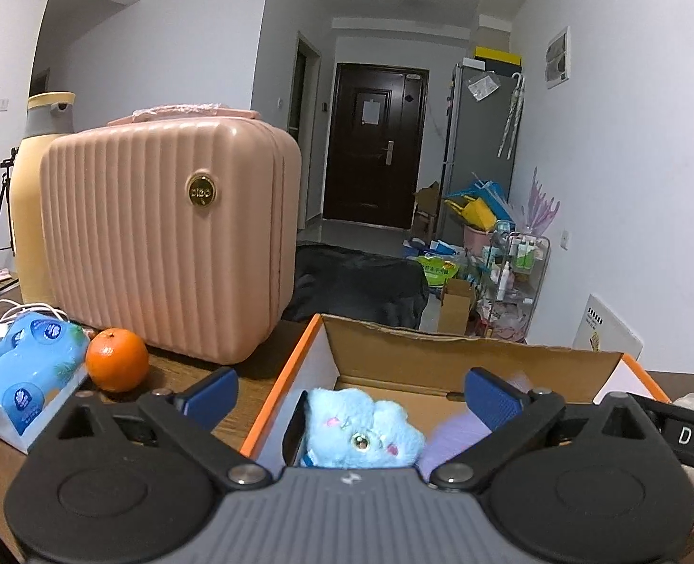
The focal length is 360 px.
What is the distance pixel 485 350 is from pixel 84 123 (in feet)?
12.464

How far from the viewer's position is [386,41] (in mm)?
3770

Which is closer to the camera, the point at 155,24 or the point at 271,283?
the point at 271,283

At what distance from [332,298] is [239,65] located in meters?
2.062

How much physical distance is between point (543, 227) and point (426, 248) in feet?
3.980

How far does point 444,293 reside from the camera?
197.5 centimetres

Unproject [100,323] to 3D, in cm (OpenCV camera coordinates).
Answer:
(-28.4, 4.7, 33.7)

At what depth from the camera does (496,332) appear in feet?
6.208

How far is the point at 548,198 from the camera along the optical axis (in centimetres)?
175.3

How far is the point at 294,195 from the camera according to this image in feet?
1.207

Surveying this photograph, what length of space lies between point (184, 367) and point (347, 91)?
460.2 cm

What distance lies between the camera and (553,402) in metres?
0.084

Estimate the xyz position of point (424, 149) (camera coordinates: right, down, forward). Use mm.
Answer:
(983, -1692, 4246)

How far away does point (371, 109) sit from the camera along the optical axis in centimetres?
419.2

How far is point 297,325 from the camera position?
17.41 inches

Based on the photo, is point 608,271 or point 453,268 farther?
point 453,268

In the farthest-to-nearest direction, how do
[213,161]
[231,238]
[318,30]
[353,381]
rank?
[318,30], [353,381], [231,238], [213,161]
